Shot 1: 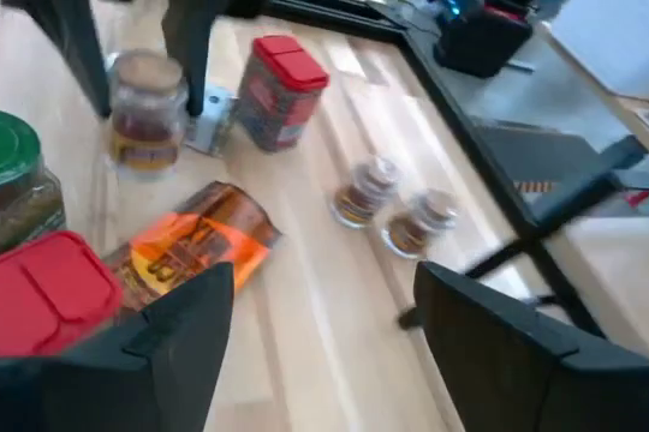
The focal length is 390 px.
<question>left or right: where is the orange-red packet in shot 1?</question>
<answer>left</answer>
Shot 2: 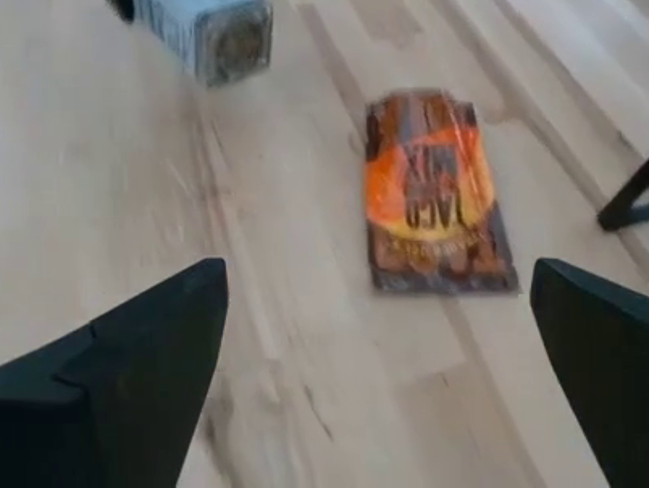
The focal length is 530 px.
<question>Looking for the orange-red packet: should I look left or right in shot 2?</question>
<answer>right</answer>
